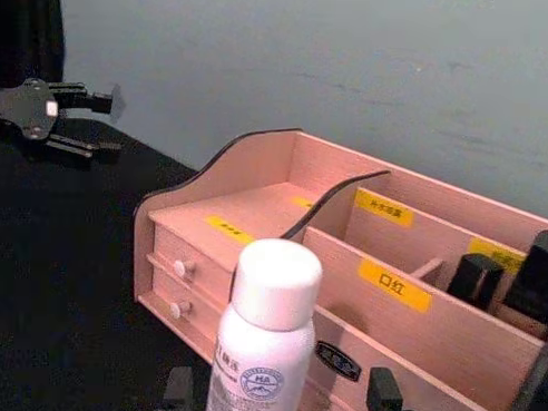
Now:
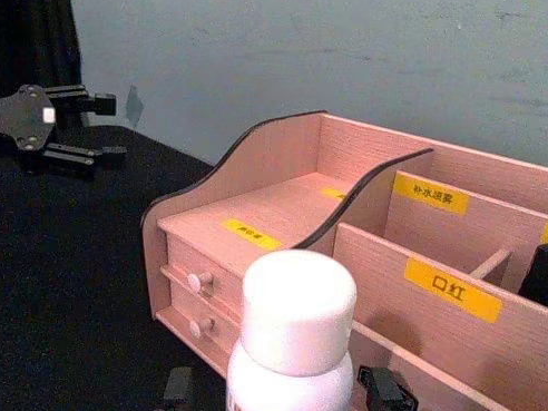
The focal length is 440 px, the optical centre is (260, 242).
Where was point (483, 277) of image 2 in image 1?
[420, 277]
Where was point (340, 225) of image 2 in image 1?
[308, 228]
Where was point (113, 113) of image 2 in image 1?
[107, 111]
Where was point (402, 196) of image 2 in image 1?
[361, 208]
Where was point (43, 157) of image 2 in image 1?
[46, 146]
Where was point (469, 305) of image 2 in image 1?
[406, 298]
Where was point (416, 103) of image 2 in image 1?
[378, 129]
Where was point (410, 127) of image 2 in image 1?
[372, 150]
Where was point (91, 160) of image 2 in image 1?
[90, 154]
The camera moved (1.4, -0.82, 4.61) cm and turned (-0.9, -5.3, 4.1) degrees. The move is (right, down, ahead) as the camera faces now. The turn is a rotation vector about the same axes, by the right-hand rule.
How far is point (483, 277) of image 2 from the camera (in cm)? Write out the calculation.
Match in image 1: (420, 277)
Lens distortion: small
With the camera's turn undone = (420, 277) rotated by (0.9, 5.3, -4.1) degrees = (470, 258)
Disparity in y = 258 − 277 = -19 px
Pixels from centre = 258 − 242 = 16 px
Depth = (focal length × move down − pixels from centre × move ahead) ÷ disparity = (440 × (-0.82) − 16 × 4.61) ÷ (-19) = (-360.8 − 73.76) ÷ (-19) = -434.56 ÷ (-19) = 22.9 cm
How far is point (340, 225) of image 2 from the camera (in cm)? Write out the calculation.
Match in image 1: (308, 228)
Lens distortion: small
With the camera's turn undone = (308, 228) rotated by (0.9, 5.3, -4.1) degrees = (348, 216)
Disparity in y = 216 − 225 = -9 px, too small to triangulate
Estimated depth ≈ 26.3 cm
